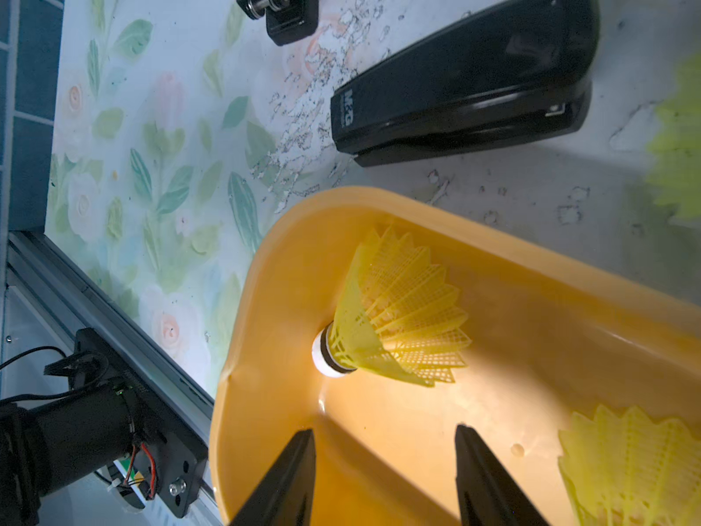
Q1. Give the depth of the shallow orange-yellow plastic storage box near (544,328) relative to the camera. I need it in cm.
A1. The shallow orange-yellow plastic storage box near (544,328) sits about 12.4 cm away.

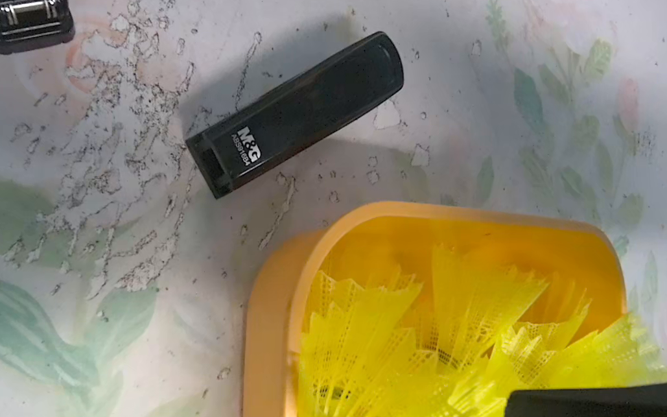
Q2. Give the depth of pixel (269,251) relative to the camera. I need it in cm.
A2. Pixel (269,251) sits about 22.0 cm away.

